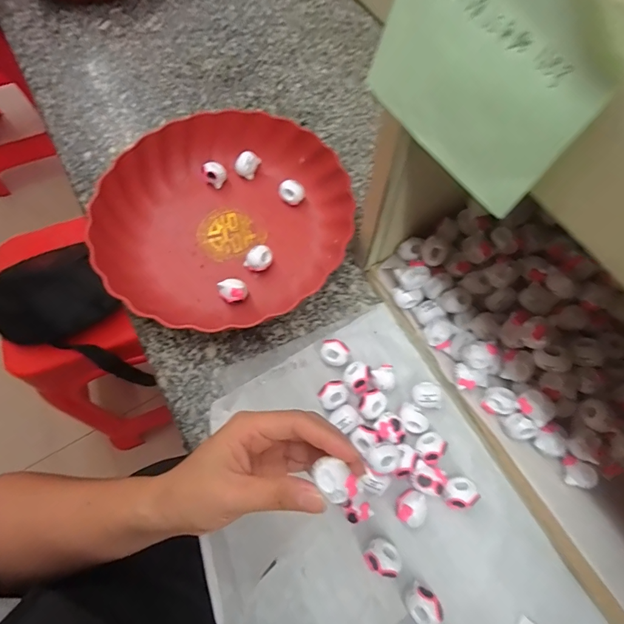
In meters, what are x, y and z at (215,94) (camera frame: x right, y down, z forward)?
(-0.124, -0.280, 0.503)

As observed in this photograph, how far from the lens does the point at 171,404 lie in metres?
0.342

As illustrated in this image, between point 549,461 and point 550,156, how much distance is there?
0.258 meters

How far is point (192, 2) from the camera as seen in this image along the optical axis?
0.584m

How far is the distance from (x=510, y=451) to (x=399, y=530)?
10.7cm

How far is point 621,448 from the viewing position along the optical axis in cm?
28.0

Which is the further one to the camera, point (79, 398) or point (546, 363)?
point (79, 398)

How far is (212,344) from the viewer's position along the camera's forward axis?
0.363m

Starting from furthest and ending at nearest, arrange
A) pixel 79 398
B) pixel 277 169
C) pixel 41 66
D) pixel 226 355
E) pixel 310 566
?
1. pixel 79 398
2. pixel 41 66
3. pixel 277 169
4. pixel 226 355
5. pixel 310 566

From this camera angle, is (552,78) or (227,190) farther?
(227,190)

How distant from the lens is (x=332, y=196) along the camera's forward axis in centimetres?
40.3

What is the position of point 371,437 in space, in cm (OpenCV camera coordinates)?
(4.7, 9.9, 30.8)

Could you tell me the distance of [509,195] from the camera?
160 millimetres

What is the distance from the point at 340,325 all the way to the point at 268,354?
7.3cm

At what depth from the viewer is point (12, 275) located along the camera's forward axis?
0.646m

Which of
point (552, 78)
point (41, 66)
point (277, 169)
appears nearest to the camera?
point (552, 78)

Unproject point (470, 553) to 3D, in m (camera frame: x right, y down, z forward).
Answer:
(0.119, 0.180, 0.292)

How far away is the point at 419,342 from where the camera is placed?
347 mm

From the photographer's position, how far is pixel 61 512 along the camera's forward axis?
0.269 m

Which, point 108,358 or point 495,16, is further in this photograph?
point 108,358

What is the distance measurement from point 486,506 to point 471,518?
0.048ft

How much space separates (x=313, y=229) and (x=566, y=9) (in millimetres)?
298

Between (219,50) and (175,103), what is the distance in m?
0.113
